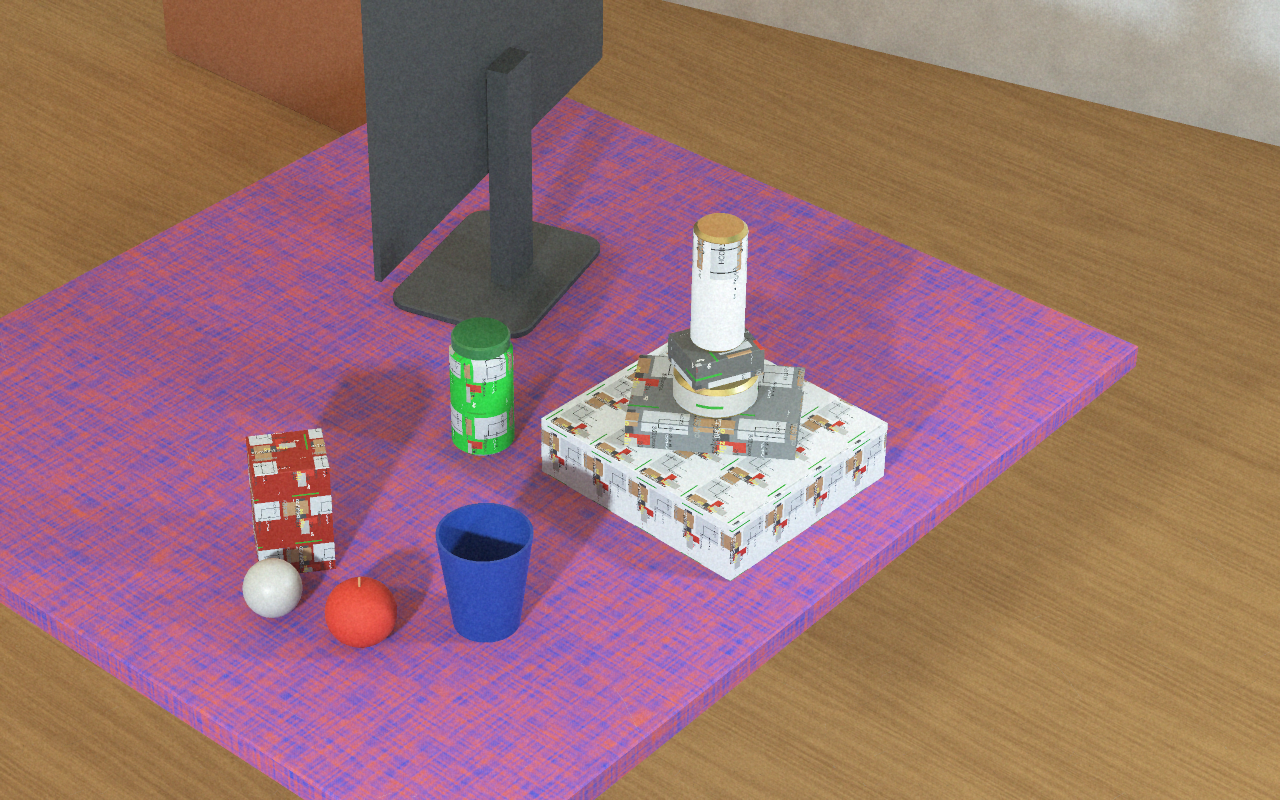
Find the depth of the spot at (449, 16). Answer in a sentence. Looking through the camera, the spot at (449, 16) is about 2.92 meters away.
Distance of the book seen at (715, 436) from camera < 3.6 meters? Yes
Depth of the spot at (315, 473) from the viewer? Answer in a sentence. Seen from the camera, the spot at (315, 473) lies at a depth of 2.72 meters.
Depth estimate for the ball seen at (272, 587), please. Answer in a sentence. The camera is separated from the ball seen at (272, 587) by 2.69 meters.
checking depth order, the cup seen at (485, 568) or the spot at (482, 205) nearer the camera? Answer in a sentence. Of the two, the cup seen at (485, 568) and the spot at (482, 205), the one nearest the camera is the cup seen at (485, 568).
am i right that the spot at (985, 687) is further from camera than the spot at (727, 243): Yes
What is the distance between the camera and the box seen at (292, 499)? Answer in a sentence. From the lens, the box seen at (292, 499) is about 2.73 meters away.
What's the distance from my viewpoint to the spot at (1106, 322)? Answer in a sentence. The camera's distance to the spot at (1106, 322) comes out to 4.53 meters.
